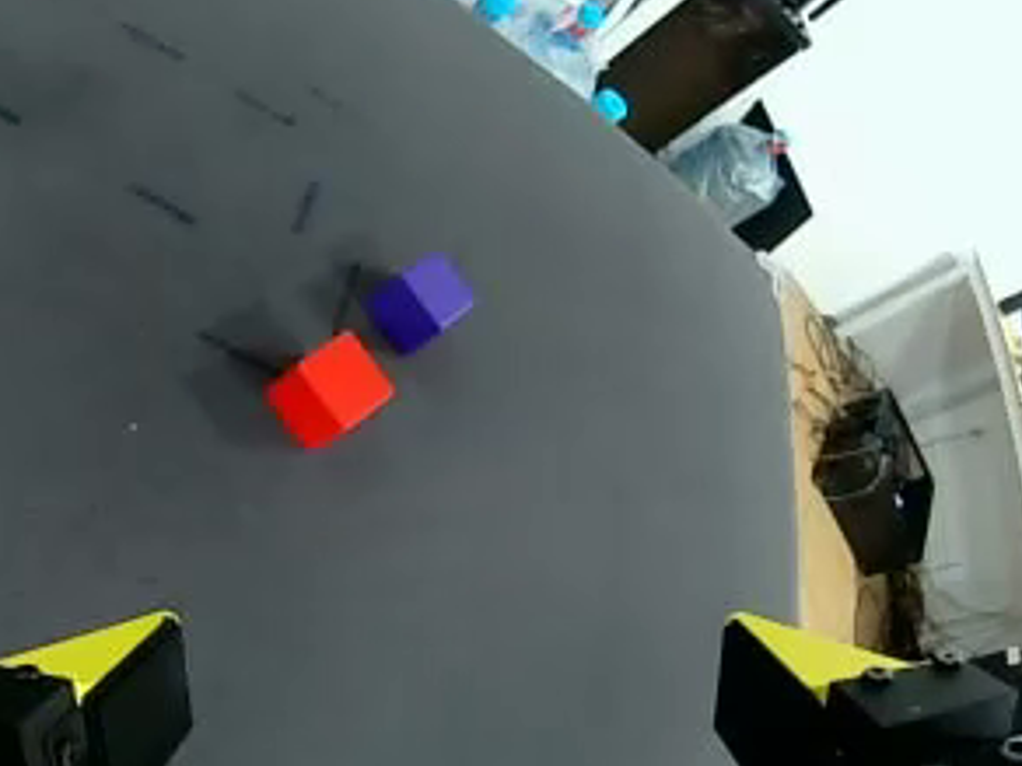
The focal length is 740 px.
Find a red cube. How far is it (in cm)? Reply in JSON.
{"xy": [337, 383], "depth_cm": 26.7}
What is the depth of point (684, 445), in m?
0.448
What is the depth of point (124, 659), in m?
0.082
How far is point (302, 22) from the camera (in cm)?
37.9
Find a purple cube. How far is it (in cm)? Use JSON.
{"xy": [414, 306], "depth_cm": 31.3}
